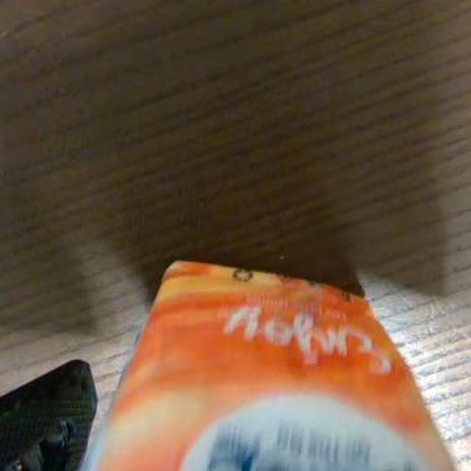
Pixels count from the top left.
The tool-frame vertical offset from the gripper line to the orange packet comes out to 0.020 meters up.
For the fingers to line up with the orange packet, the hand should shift 0.003 meters to the left.
